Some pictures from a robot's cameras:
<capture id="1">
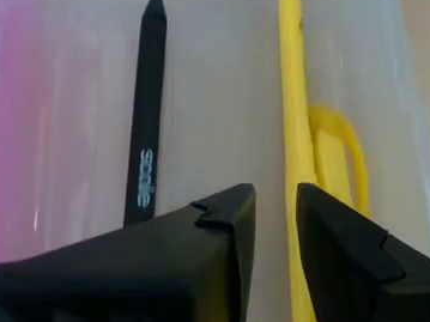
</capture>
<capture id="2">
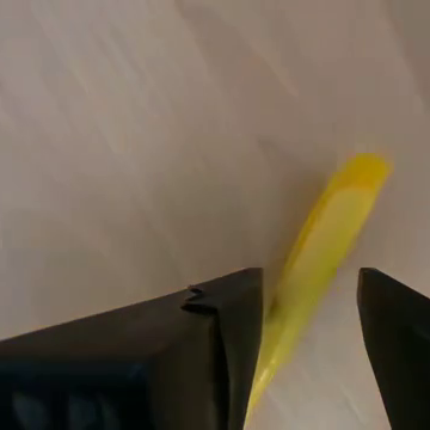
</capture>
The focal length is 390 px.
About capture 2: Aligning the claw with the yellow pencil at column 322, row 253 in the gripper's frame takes 0.6 cm to the right and 0.9 cm up.
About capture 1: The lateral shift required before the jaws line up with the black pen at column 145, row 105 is 4.1 cm to the left.
